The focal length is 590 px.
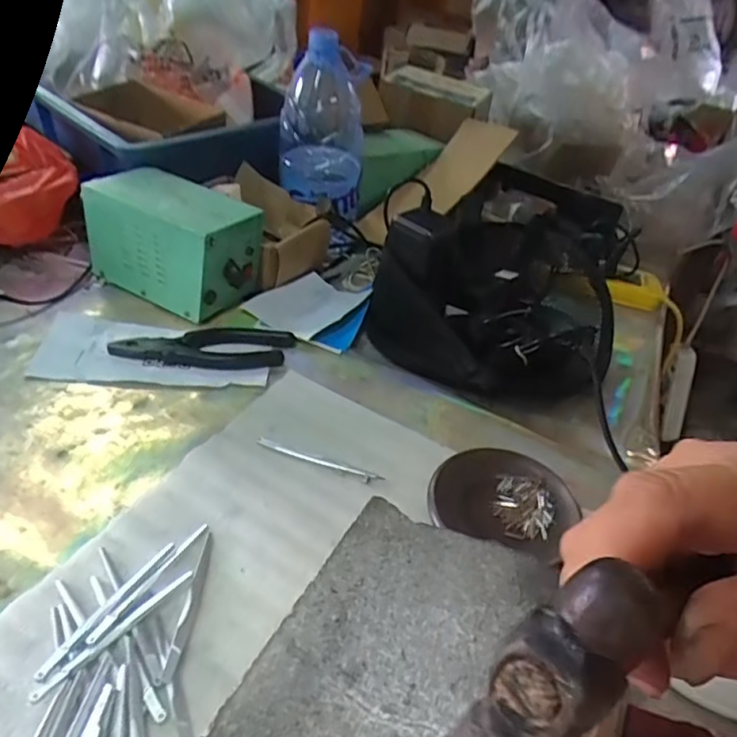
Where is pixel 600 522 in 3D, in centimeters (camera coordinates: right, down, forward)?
(6.1, 4.1, 15.7)

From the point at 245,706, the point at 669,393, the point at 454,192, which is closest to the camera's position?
the point at 245,706

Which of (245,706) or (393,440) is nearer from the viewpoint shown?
(245,706)

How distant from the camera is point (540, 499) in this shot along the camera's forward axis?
1.520 feet

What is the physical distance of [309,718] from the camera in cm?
28.3

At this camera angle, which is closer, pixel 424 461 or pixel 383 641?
pixel 383 641

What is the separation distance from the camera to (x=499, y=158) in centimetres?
94.0

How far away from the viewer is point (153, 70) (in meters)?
0.810

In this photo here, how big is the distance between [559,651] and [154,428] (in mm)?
435

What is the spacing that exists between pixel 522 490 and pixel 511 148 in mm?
613

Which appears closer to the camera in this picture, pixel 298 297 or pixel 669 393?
pixel 298 297

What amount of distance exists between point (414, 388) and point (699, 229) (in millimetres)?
573

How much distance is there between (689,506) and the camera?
0.148 metres

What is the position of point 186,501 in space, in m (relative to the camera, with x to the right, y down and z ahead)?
(-0.133, 0.097, 0.436)

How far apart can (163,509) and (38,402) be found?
0.166 meters

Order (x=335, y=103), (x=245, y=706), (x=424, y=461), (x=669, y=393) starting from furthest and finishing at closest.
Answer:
(x=669, y=393) > (x=335, y=103) > (x=424, y=461) > (x=245, y=706)

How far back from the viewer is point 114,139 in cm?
67.6

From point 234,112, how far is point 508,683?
2.766 feet

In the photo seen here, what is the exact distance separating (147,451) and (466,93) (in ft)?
2.646

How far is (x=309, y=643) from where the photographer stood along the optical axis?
0.311 metres

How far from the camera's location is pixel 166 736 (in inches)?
12.41

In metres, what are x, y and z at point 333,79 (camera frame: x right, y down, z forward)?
(-0.040, -0.331, 0.681)

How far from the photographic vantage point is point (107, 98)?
2.767 ft
